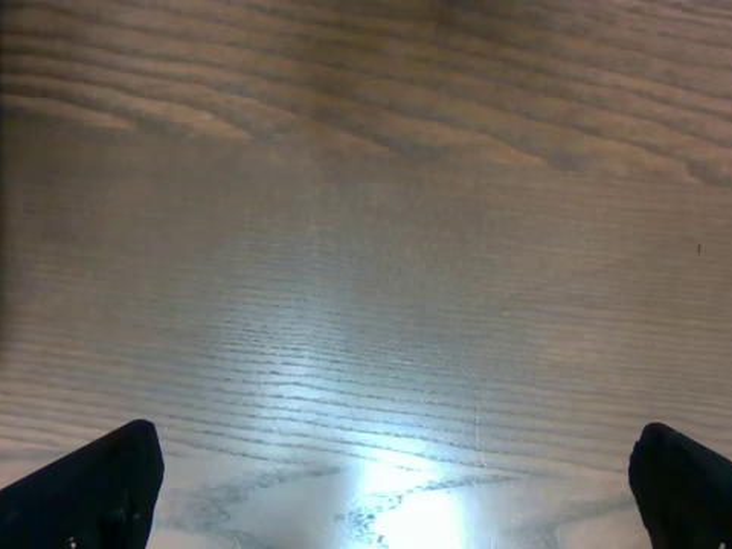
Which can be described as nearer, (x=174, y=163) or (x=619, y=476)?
(x=174, y=163)

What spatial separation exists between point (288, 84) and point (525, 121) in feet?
0.421

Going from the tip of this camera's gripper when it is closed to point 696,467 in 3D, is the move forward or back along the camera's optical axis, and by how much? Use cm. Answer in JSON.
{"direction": "back", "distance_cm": 2.1}

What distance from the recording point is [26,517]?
0.219 ft

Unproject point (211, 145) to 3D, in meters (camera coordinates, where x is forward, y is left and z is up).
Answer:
(0.269, 0.082, 0.069)

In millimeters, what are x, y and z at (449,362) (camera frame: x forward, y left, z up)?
(283, -48, -50)

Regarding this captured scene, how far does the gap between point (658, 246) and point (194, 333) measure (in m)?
0.267

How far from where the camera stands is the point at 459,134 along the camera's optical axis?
0.874ft

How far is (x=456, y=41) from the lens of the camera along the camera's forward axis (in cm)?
26.0

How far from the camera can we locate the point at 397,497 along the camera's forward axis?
0.295 metres

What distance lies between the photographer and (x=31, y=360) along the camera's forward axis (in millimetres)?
285

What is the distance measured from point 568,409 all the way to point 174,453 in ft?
0.760

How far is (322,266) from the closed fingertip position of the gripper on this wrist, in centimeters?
18.8

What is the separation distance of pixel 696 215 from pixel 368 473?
0.792ft

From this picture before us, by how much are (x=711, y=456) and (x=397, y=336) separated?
210 millimetres

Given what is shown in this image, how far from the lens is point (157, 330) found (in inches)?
11.11

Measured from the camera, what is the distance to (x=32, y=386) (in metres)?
0.287

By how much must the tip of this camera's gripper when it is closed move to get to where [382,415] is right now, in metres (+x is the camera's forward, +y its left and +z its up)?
(0.193, -0.005, -0.048)

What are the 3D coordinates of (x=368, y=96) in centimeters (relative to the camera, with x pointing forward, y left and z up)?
(26.4, -0.1, 9.5)

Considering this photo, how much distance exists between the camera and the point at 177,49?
26.2cm

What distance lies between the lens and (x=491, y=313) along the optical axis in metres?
0.279

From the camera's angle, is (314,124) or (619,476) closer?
(314,124)

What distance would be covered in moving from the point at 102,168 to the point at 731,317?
0.365 metres

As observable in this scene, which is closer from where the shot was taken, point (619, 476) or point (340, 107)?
point (340, 107)

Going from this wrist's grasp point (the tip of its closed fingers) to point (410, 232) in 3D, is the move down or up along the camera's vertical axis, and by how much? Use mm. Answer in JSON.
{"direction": "up", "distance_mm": 57}
